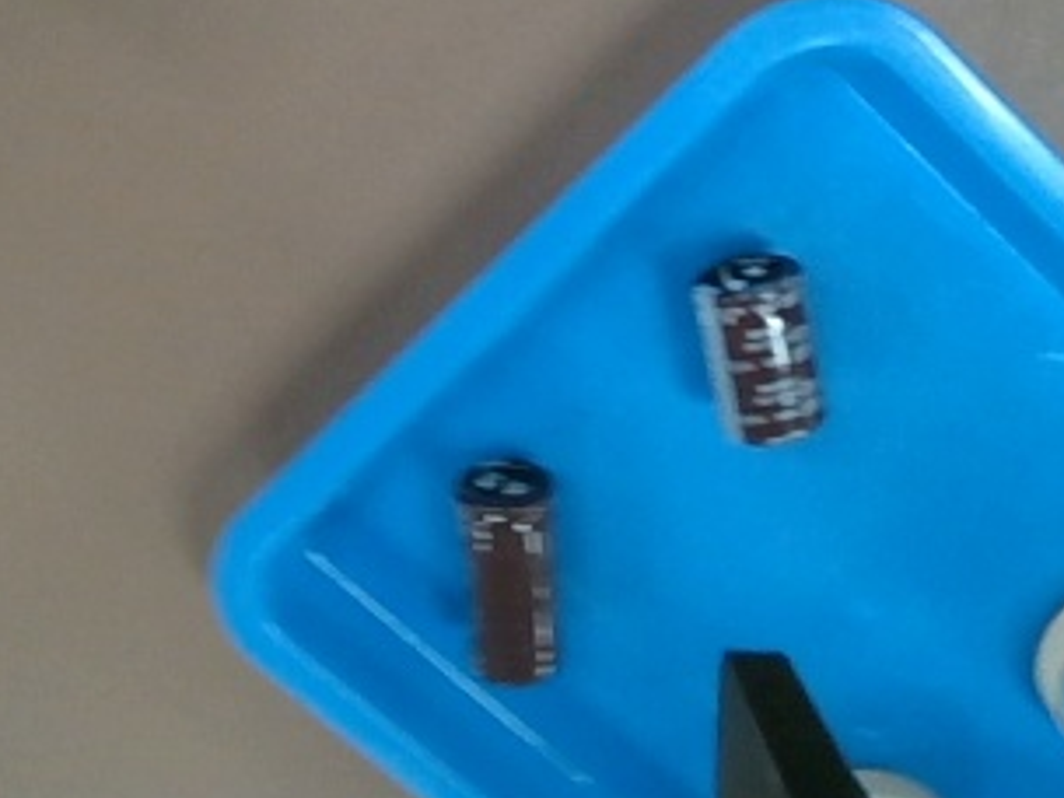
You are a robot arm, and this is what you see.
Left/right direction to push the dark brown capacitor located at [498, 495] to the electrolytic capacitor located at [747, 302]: right.
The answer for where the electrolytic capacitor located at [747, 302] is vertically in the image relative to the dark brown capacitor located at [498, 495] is up.
